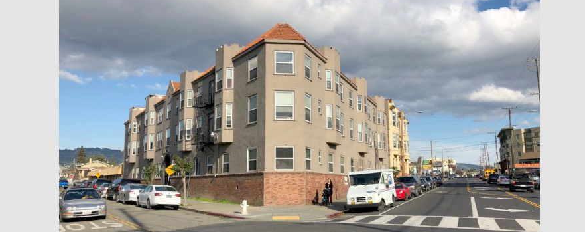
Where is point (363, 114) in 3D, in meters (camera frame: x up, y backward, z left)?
(0.13, -43.35, -6.68)

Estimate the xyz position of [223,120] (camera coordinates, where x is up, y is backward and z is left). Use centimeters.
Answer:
(-31, -3054, 455)

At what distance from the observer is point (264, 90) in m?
28.0

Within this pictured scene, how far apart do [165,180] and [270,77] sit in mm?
20390

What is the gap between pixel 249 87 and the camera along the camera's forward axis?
29.6 m

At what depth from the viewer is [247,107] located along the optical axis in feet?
96.6

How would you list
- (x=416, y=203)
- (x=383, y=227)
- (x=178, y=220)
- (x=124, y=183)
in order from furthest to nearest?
1. (x=124, y=183)
2. (x=416, y=203)
3. (x=178, y=220)
4. (x=383, y=227)

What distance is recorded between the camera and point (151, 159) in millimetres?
49271

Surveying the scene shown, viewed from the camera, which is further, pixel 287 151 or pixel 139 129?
pixel 139 129

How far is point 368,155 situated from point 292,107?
2080cm

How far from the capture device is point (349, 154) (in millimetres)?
38666

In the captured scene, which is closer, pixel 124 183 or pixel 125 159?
pixel 124 183

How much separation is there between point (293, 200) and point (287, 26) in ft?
37.2

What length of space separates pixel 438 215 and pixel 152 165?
30140 mm

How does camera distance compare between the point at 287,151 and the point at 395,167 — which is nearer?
the point at 287,151

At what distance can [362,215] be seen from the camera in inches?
812

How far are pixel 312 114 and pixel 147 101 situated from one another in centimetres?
2756

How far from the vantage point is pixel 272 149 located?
27.4 m

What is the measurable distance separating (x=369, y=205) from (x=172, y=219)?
30.3 feet

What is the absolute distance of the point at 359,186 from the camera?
923 inches

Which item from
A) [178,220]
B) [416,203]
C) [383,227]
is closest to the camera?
[383,227]

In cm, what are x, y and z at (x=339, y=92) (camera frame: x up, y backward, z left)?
(181, -3582, -365)

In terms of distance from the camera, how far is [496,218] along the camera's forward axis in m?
17.3
